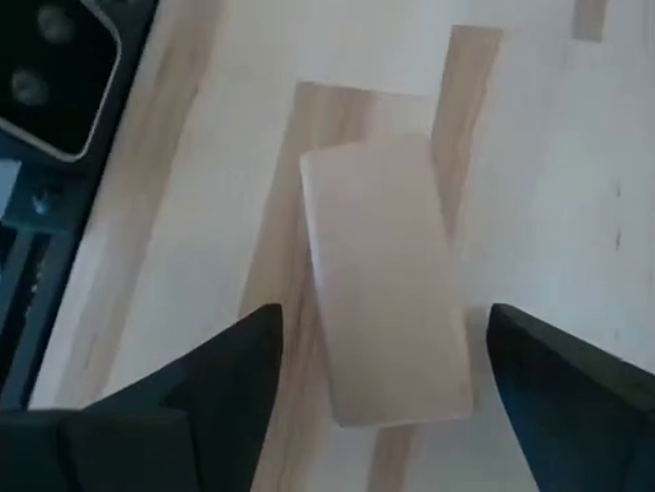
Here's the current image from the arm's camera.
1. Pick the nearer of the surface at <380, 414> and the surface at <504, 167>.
surface at <380, 414>
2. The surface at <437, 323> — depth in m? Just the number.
0.084
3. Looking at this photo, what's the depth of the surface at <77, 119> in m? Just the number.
0.126
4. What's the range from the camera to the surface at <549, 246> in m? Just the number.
0.114
